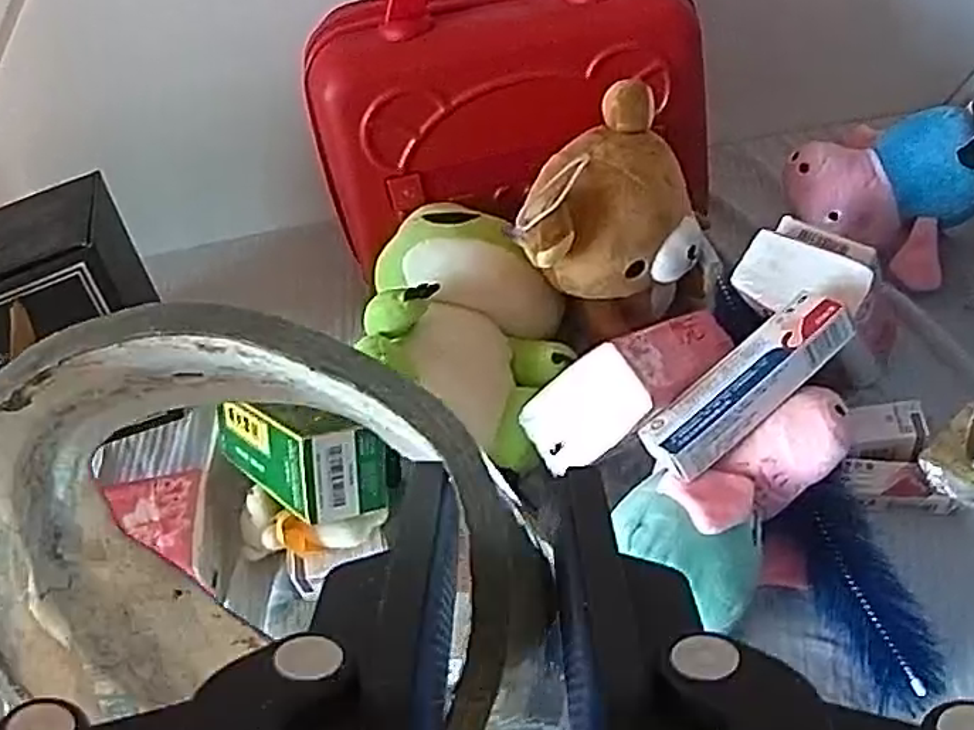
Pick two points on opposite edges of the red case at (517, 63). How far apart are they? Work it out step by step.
True size ~ 29.1 cm
Opposite edges: (303, 98), (702, 33)
Size in the image = sqrt((702 - 303)**2 + (98 - 33)**2) = 404 px
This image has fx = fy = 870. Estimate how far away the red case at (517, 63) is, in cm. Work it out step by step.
Depth = focal length * true size / size in the image = 870 * 29.1 / 404 = 62.7 cm
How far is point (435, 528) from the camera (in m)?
0.103
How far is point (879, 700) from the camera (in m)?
0.403
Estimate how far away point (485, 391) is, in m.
0.547
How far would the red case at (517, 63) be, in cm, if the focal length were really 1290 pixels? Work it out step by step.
Depth = focal length * true size / size in the image = 1290 * 29.1 / 404 = 92.9 cm
